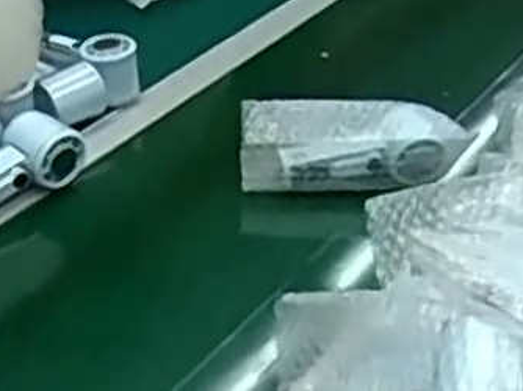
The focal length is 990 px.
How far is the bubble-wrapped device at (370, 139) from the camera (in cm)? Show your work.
Edges: (240, 144), (469, 144)
Real size ≈ 21.3 cm
Size in pixels = 469 - 240 = 229 px
Depth = focal length * real size / size in pixels = 990 * 21.3 / 229 = 92.1 cm
